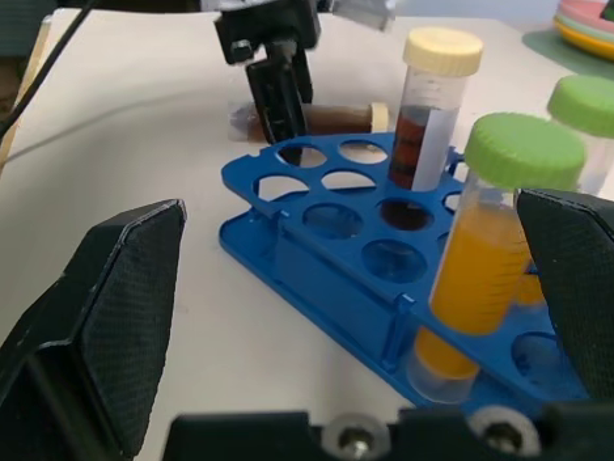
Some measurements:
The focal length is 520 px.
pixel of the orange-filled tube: (x=488, y=250)
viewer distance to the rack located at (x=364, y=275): 20 cm
